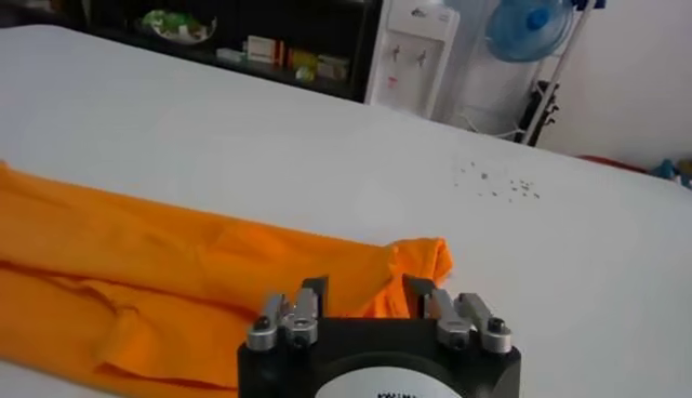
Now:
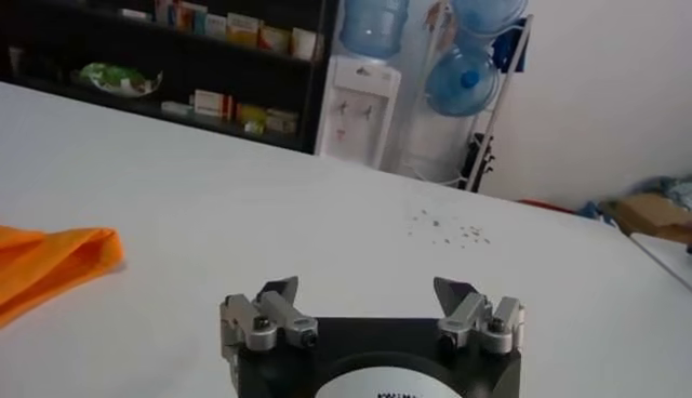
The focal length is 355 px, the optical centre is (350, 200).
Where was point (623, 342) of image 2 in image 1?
[671, 303]
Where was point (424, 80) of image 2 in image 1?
[485, 21]
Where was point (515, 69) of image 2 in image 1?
[594, 6]
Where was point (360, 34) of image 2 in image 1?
out of view
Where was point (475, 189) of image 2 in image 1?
[532, 143]
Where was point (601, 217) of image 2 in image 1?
[678, 178]
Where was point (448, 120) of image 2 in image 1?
[508, 67]
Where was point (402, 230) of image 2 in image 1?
[449, 181]
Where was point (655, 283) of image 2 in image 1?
out of view
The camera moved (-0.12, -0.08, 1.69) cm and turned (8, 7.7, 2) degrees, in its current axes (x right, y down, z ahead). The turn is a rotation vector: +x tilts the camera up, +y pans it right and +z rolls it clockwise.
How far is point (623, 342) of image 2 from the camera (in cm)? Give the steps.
Match in image 1: (671, 303)
Lens distortion: small
Corrected for the turn = (671, 303) rotated by (-8, -7.7, -2) degrees = (609, 335)
Disparity in x = 609 - 623 = -14 px
Pixels from centre = 609 - 350 = 259 px
Depth = (focal length * move right - pixels from centre * move ahead) / disparity = (355 * (-0.12) - 259 * 1.69) / (-14) = (-42.6 - 437.71) / (-14) = -480.31 / (-14) = 34.3 cm
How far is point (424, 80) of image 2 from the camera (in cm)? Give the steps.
Match in image 1: (485, 21)
Lens distortion: small
Corrected for the turn = (485, 21) rotated by (-8, -7.7, -2) degrees = (422, 82)
Disparity in x = 422 - 424 = -2 px, too small to triangulate
Depth by eye ~ 148.0 cm
